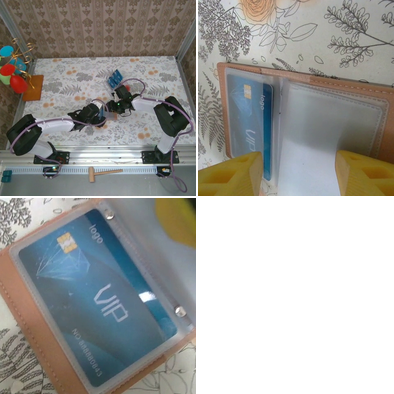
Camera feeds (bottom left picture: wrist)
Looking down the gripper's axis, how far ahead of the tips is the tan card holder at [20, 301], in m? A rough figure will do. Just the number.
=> 0.04
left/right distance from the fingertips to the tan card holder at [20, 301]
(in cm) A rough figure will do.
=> 5 left
